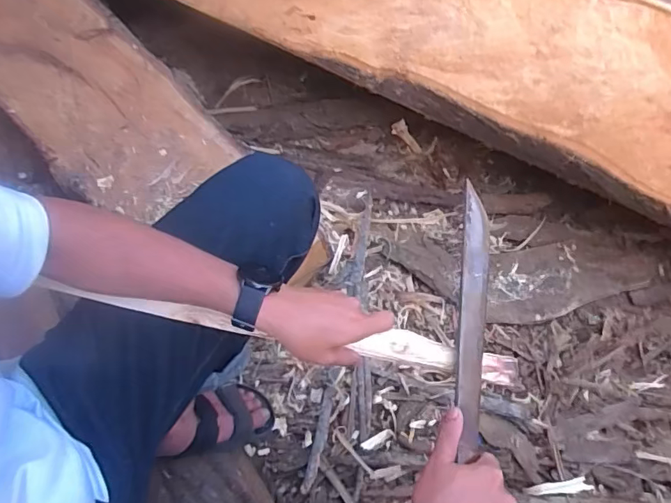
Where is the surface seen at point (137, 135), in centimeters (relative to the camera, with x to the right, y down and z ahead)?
(-35.6, -20.8, 87.4)

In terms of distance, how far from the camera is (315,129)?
1085 millimetres

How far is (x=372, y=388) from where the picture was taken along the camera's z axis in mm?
914

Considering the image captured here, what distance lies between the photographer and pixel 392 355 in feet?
1.690

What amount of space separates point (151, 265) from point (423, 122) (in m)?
0.759

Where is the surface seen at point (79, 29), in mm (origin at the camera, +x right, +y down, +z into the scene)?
(-488, -423, 929)

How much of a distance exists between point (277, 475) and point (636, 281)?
77.3 cm

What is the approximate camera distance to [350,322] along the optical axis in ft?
1.620

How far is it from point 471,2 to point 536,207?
449mm

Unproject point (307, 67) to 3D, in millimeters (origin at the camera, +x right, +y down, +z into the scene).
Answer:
(-66, -436, 1154)

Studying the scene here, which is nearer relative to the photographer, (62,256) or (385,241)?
(62,256)

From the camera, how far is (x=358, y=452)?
0.868 meters

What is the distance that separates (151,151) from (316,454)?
0.613m

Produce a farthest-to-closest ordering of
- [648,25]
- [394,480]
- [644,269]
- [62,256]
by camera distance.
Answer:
[644,269] > [394,480] > [648,25] > [62,256]

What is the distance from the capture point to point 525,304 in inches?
36.30

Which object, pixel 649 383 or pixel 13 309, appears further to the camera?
pixel 649 383

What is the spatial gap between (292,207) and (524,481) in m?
0.646

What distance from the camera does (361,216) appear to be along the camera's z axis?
3.270ft

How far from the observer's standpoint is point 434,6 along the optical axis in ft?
2.548

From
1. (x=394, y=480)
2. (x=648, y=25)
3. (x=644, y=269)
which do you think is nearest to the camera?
(x=648, y=25)

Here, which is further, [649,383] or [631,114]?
[649,383]

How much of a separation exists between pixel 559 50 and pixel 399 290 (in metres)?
0.494

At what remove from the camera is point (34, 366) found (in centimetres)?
52.4
